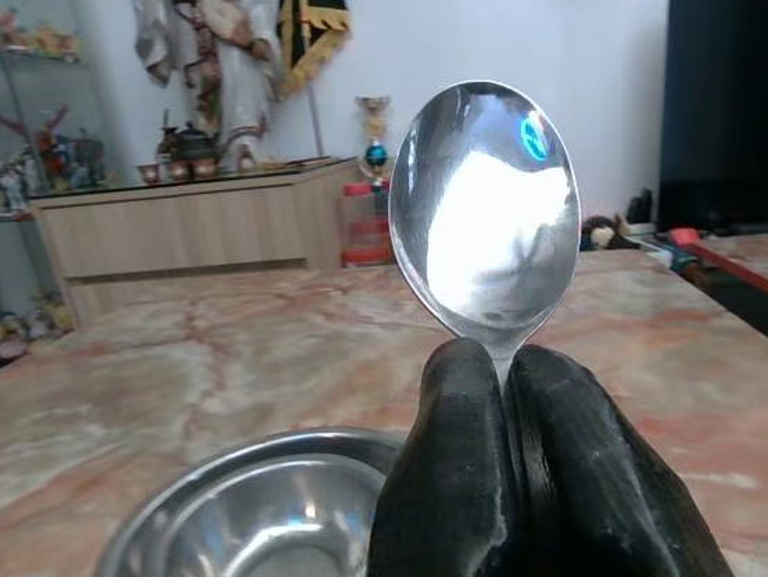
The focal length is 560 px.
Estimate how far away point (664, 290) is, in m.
0.710
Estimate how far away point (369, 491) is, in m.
0.289
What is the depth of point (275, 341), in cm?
63.7
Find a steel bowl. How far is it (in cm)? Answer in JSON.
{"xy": [250, 549], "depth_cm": 28.5}
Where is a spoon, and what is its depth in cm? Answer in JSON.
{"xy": [484, 210], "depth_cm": 11.9}
